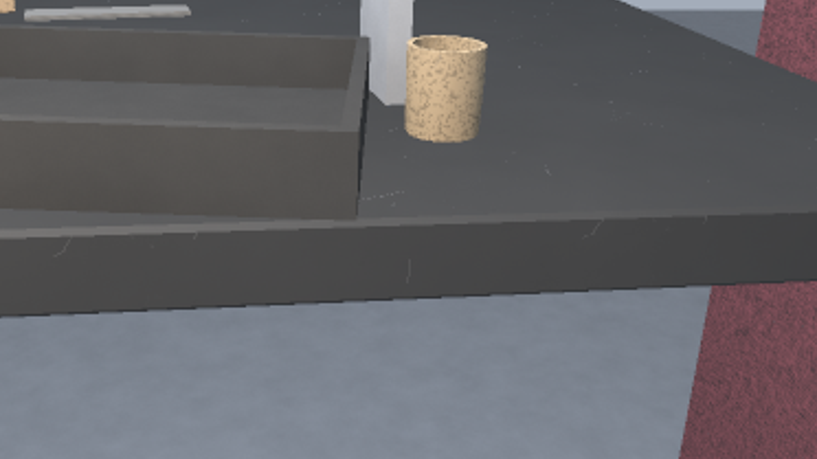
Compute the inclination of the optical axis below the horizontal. 24 degrees
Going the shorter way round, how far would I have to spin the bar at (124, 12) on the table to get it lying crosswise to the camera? 21 degrees
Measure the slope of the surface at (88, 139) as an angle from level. 90 degrees
